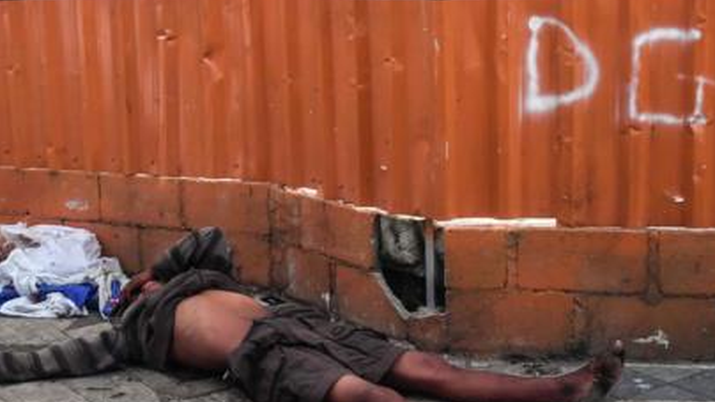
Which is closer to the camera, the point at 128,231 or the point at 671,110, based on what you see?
the point at 671,110

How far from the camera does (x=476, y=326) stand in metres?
4.84

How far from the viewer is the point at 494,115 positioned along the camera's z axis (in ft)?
15.5

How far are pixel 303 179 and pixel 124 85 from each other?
1187 mm

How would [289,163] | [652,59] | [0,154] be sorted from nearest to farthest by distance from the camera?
[652,59], [289,163], [0,154]

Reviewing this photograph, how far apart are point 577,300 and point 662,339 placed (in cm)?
34

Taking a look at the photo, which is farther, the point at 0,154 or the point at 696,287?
the point at 0,154

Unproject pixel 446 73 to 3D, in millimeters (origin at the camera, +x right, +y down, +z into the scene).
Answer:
(331, -475, 4723)

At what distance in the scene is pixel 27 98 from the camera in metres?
6.39

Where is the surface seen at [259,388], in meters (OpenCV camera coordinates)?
(-0.34, 0.64, 4.34)

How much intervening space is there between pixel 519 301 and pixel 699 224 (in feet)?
2.34

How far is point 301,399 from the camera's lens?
422 cm

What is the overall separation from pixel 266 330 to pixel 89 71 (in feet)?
7.38

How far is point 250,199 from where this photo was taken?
18.4 ft

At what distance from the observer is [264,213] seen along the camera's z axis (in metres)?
5.57

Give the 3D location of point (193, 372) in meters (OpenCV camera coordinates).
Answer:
(-0.62, 0.65, 4.79)

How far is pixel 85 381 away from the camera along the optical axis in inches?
188

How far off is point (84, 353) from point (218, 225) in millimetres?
1122

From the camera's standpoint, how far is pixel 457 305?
4843 mm

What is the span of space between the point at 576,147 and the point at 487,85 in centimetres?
40

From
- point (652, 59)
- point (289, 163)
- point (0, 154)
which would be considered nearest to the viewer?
point (652, 59)

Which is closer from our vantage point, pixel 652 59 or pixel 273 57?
pixel 652 59

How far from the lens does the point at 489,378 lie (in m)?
4.34
